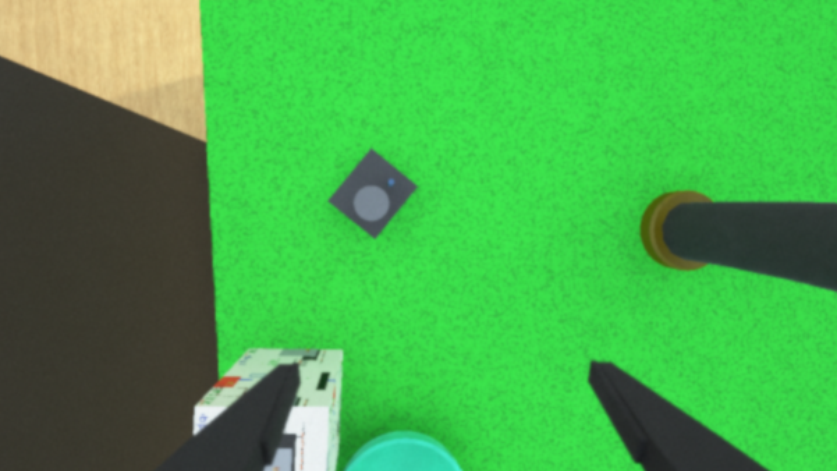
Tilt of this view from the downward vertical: 7°
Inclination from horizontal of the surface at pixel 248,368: 90°
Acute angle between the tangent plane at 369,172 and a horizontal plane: 0°
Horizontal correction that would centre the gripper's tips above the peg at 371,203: 7 cm
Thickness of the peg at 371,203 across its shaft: 3 cm
